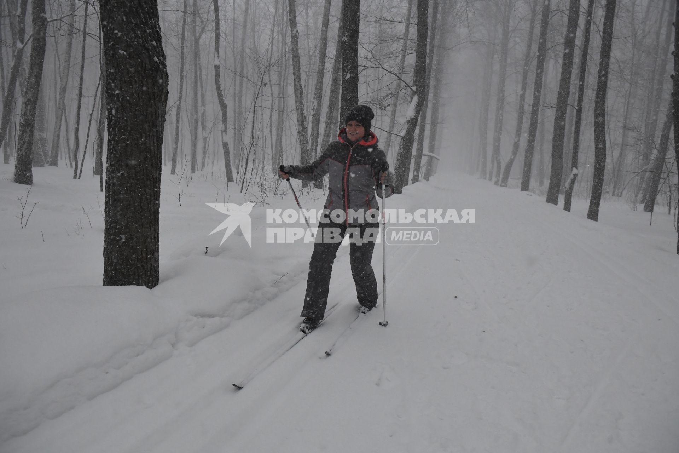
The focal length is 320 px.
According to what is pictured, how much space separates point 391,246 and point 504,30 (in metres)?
24.5

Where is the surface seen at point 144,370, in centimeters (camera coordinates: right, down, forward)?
(-153, 112, 254)

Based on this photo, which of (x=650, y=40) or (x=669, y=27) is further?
(x=650, y=40)

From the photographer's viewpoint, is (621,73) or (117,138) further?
(621,73)

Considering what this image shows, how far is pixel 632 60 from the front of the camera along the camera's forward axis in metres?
17.8

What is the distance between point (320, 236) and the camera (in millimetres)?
3518

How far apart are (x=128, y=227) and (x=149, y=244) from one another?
25 cm

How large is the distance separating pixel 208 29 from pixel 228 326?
764 inches

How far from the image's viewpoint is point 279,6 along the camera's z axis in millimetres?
22422

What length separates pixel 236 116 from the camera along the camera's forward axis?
26828 mm

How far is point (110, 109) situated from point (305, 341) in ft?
9.03

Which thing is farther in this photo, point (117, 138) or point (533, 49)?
point (533, 49)

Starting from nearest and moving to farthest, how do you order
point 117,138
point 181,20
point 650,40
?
point 117,138 → point 181,20 → point 650,40

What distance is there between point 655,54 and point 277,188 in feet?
80.4

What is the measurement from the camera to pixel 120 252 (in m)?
3.04

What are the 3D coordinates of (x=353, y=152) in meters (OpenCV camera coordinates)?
(0.15, -0.79, 3.48)

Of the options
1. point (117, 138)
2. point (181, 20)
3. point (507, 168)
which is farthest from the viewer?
point (507, 168)

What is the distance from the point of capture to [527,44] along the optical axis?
2105 cm

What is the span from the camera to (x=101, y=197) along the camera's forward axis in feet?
27.3

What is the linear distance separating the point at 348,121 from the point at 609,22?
11322 mm

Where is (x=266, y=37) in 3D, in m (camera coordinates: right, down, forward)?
(-6.67, -17.35, 29.81)

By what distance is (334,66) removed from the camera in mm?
12523

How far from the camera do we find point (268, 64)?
37.5 feet
